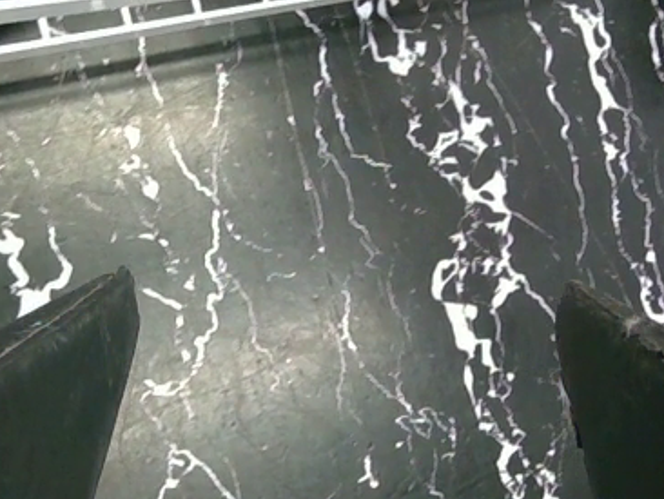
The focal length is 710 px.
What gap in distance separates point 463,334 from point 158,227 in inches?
6.30

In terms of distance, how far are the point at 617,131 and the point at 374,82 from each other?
163 millimetres

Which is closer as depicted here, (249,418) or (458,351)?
(249,418)

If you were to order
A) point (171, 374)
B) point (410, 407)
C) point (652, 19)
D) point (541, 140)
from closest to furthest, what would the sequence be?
1. point (171, 374)
2. point (410, 407)
3. point (541, 140)
4. point (652, 19)

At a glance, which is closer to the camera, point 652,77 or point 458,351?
point 458,351

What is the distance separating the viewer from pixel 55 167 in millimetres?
272

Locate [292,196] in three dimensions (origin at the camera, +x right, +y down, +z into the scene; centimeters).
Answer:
(-1.7, -2.3, 31.5)

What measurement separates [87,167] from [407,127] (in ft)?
0.485

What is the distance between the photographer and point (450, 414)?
0.355 metres

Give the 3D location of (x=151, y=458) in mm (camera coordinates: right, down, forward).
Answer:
(-72, 83, 292)

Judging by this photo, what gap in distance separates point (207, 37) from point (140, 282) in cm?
10.5

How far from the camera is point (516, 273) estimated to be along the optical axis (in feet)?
1.219

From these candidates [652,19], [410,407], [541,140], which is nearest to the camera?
[410,407]

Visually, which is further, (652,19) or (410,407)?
(652,19)

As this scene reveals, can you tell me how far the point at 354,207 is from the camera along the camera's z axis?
1.078 ft

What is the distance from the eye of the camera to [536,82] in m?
0.375

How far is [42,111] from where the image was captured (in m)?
0.269

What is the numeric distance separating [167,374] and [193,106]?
0.361ft

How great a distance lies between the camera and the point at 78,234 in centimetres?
27.6

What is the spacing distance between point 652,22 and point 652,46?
14 millimetres

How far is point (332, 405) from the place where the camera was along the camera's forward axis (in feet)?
1.071

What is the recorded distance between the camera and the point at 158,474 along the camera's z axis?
293 millimetres

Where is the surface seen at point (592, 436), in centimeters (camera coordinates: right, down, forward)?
(4.6, 3.3, 12.6)
